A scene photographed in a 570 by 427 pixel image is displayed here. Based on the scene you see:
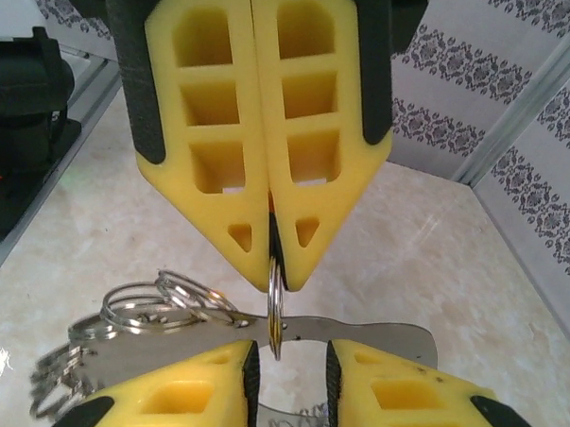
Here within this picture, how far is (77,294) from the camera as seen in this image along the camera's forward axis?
33.1cm

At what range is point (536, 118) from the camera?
2.353 ft

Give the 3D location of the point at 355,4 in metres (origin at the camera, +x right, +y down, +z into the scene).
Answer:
(0.013, -0.040, 0.070)

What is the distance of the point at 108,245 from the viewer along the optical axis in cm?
38.0

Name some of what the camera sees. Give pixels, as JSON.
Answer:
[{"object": "small split ring", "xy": [275, 310]}, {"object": "flat grey metal keyring", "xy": [377, 331]}]

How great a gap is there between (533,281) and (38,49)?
2.497 ft

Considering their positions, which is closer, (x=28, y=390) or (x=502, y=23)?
(x=28, y=390)

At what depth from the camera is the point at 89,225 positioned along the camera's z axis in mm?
389

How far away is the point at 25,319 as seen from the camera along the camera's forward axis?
302mm

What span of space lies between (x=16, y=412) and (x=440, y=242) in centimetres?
56.2

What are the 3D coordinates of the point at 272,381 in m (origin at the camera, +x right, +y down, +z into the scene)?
(-0.011, 0.152, 0.335)

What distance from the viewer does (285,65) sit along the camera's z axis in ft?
0.234

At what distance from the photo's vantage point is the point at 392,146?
0.799m

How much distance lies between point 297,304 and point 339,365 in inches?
13.40

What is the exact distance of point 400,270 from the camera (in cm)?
50.9

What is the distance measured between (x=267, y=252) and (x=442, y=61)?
728 mm

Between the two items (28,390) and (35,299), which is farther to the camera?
(35,299)

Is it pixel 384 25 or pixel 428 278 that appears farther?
pixel 428 278
